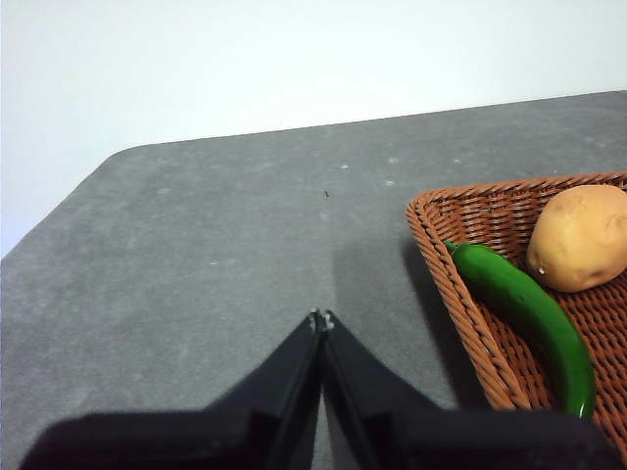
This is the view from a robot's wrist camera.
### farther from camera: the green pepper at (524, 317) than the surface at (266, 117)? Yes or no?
no

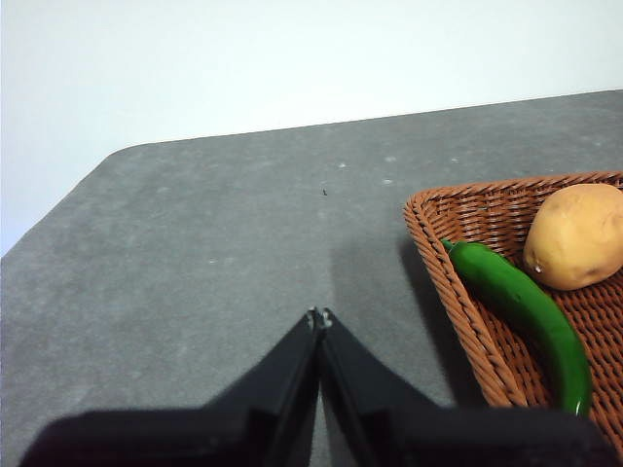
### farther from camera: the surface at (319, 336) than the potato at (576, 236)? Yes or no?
no

